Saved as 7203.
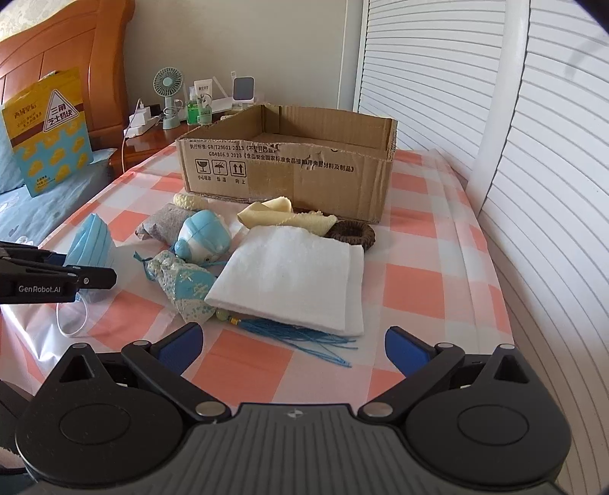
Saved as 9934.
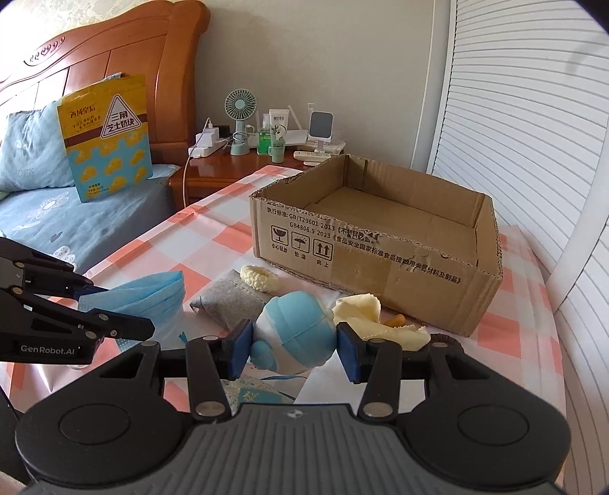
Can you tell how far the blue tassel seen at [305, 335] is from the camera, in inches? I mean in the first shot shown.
Roughly 7.9 inches.

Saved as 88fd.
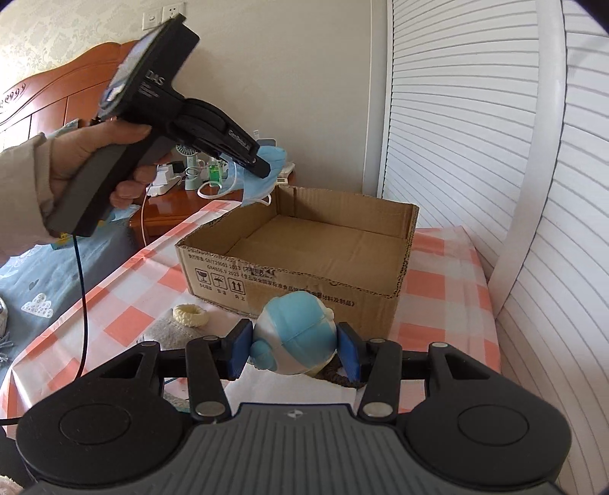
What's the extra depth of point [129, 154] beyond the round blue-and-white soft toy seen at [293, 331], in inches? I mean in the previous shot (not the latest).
By about 20.7 inches.

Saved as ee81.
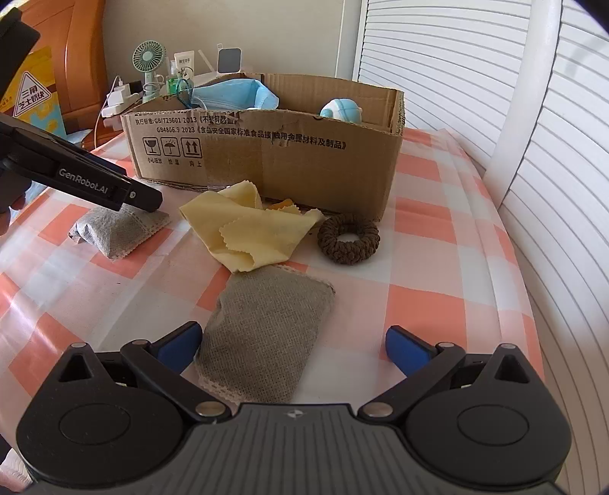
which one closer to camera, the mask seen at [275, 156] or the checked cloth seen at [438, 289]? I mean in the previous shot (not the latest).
The mask, by the look of it.

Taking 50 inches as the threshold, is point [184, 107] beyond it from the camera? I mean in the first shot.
no

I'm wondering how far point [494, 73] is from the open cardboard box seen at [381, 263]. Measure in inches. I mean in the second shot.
I get 26.6 inches.

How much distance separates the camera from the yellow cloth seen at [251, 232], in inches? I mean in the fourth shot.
It's about 7.3 inches away.

